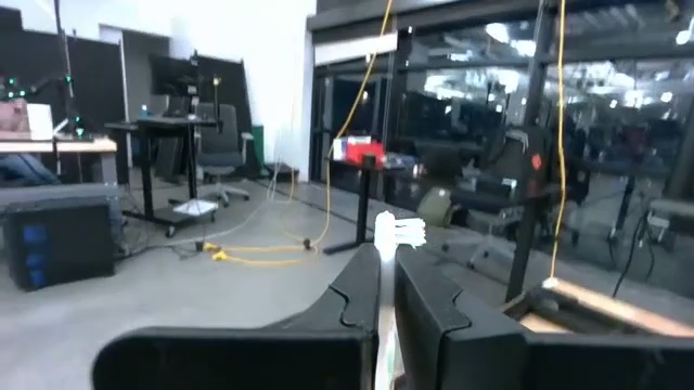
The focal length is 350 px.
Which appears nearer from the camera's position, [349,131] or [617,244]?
[617,244]

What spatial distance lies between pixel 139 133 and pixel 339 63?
112.10 inches

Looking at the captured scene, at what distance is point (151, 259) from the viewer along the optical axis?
8.155ft

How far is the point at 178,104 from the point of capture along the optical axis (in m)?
2.998

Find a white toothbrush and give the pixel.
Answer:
(387, 234)

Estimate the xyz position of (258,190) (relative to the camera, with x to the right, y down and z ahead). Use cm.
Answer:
(-121.3, -11.1, 464.4)

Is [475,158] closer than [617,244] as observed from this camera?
No

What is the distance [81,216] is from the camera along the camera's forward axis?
2061mm

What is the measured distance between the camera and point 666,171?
103.73 inches

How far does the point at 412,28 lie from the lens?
3893 millimetres

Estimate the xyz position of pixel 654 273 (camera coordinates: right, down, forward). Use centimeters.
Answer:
(236.8, 58.5, 270.3)

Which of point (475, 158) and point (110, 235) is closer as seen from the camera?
point (110, 235)

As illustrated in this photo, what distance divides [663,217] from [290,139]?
192.32 inches

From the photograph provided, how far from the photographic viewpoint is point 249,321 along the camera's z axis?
1880 millimetres

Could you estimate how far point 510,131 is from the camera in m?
2.962

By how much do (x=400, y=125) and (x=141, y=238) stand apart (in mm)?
2941

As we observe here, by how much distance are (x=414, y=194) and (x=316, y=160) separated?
1879mm

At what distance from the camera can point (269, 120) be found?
17.000 ft
